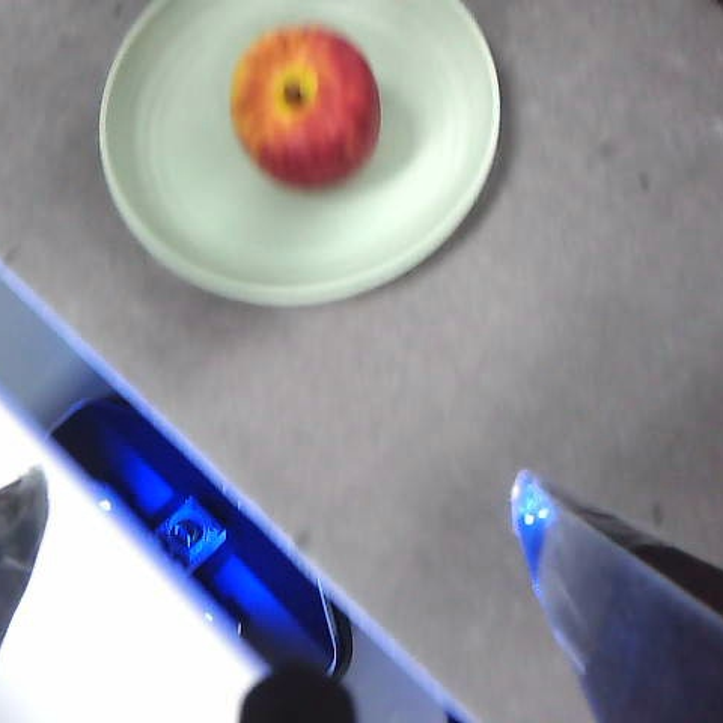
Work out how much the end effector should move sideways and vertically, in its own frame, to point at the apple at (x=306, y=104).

Right 10 mm / up 69 mm.

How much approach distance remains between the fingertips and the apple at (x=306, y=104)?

204 mm.

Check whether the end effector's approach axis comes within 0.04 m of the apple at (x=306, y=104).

Nope.

